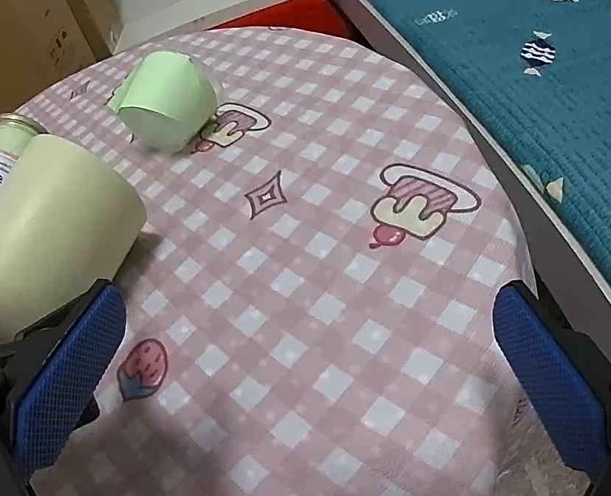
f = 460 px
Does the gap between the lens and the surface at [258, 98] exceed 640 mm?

No.

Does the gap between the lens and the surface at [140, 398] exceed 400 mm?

No.

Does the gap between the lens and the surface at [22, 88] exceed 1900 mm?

No.

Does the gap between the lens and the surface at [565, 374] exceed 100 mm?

No.

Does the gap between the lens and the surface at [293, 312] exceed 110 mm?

Yes.

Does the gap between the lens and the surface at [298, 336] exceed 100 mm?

Yes.

